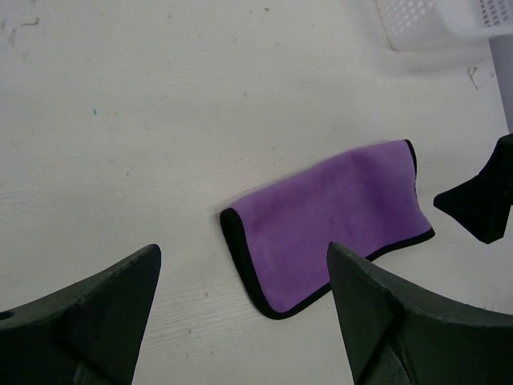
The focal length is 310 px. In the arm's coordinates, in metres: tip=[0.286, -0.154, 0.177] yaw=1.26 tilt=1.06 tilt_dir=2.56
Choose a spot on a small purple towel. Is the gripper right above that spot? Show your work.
Small purple towel: pixel (353, 200)
Going straight down, the gripper lands at: (172, 245)
Error right in the picture ≈ 0.223 m
Error up in the picture ≈ 0.057 m
Picture right, in the arm's axes = (cos(yaw), sin(yaw)) = (cos(1.26), sin(1.26)) = (0.306, 0.952)
Picture up, in the arm's axes = (-sin(yaw), cos(yaw)) = (-0.952, 0.306)
Move = error right · picture right + error up · picture up = 0.223 · (0.306, 0.952) + 0.057 · (-0.952, 0.306) = (0.014, 0.230) m
Target = tip + move = (0.286, -0.154) + (0.014, 0.230) = (0.300, 0.076) m
Length of the move = √(0.014² + 0.230²) = 0.230 m
Lined up (within 0.02 m)? 0.230 ≥ 0.02, so no
